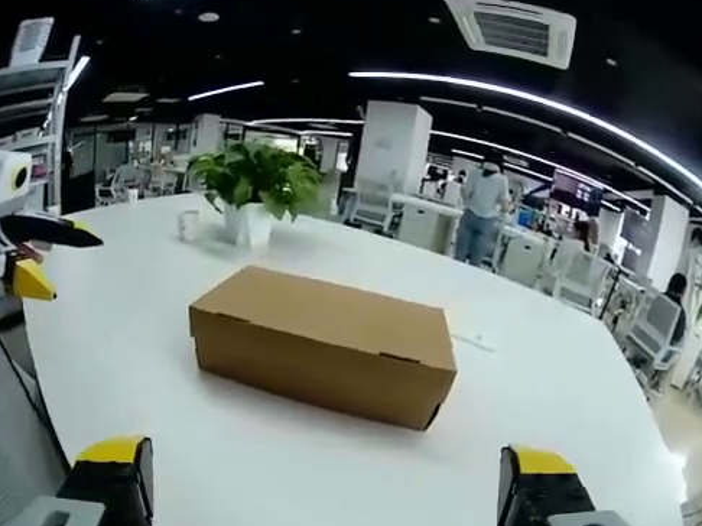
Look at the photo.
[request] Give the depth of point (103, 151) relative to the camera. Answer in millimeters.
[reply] It's about 4483 millimeters away.
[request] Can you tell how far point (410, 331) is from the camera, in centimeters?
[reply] Around 33.6 centimeters.
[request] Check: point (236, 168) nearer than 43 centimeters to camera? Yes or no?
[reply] no
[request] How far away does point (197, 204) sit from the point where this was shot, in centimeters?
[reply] Around 143.4 centimeters.
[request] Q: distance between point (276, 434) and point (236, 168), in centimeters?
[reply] Just about 68.1 centimeters.
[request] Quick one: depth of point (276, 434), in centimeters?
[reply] It's about 26.6 centimeters away.
